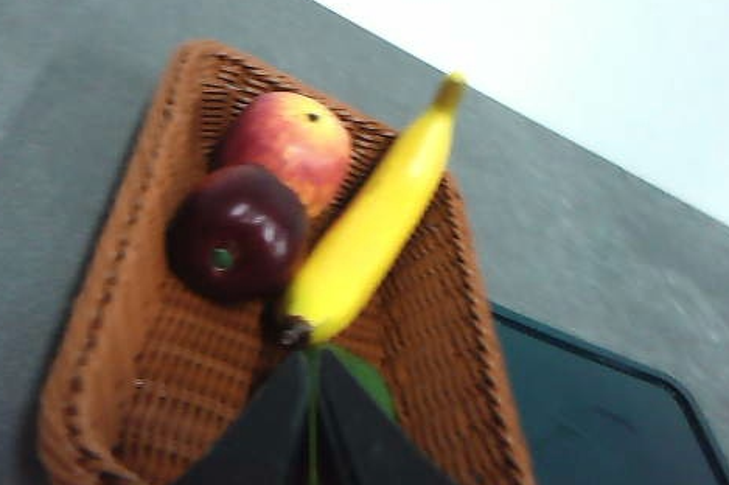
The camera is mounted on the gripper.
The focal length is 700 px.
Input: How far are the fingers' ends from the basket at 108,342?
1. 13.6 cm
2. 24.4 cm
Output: 1
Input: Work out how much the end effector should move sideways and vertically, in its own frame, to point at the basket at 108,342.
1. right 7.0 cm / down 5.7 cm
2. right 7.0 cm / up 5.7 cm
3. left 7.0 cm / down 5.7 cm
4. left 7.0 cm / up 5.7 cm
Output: 3
